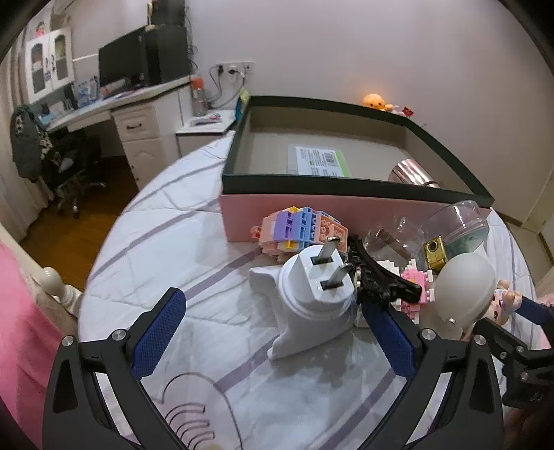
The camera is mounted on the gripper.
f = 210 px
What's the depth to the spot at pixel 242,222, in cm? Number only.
14.9
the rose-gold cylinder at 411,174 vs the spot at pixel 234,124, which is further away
spot at pixel 234,124
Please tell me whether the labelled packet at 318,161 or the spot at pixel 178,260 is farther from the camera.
labelled packet at 318,161
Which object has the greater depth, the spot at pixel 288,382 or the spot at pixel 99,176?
spot at pixel 99,176
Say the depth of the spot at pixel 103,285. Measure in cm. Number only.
12.3
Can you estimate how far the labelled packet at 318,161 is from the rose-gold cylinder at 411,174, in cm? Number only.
9.5
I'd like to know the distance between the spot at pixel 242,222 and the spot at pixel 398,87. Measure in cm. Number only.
146.0
